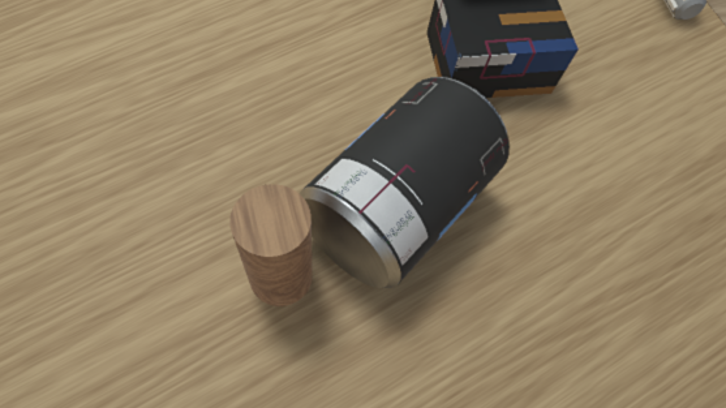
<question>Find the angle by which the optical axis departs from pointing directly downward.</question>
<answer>29 degrees</answer>
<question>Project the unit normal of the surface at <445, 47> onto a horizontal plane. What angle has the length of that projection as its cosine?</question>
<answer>0 degrees</answer>
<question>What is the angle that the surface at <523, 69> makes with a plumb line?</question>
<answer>0 degrees</answer>
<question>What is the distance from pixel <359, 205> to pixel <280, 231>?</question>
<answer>4.1cm</answer>
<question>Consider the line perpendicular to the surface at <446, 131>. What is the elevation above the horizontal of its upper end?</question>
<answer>80 degrees</answer>
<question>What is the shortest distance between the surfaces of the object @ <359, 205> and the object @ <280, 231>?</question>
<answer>0.8cm</answer>
